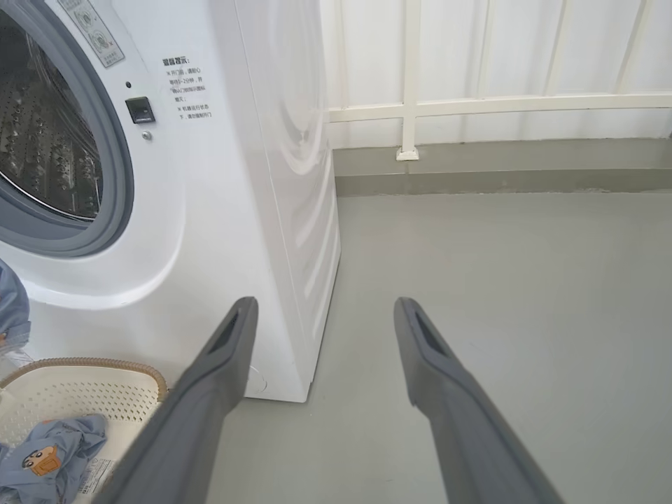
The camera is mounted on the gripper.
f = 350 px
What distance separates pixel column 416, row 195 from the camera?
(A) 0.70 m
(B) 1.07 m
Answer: (B) 1.07 m
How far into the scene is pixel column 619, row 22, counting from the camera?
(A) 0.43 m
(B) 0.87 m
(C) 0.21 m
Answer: (B) 0.87 m
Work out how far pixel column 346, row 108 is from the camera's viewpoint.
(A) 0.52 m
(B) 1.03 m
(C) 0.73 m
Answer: (B) 1.03 m
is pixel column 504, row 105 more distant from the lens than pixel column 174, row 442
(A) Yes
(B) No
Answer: (A) Yes
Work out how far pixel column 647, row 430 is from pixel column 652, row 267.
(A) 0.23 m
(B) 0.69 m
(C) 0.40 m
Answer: (C) 0.40 m
